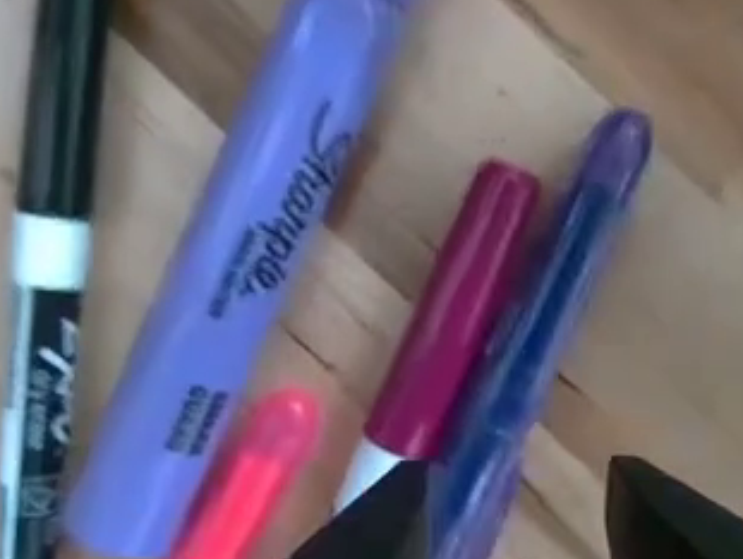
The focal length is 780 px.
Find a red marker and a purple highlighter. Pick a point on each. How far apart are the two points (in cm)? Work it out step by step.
Red marker: pixel (272, 449), depth: about 12.5 cm
Purple highlighter: pixel (291, 137), depth: about 11.0 cm
Gap in the image plane: about 4.6 cm
Depth gap = 12.5 - 11.0 = 1.5 cm
Straight-line distance = sqrt(gap in the image plane^2 + depth gap^2) = sqrt(4.6^2 + 1.5^2) = 4.8 cm
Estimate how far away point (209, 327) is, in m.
0.114
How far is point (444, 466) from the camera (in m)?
0.121
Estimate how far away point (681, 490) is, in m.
0.093
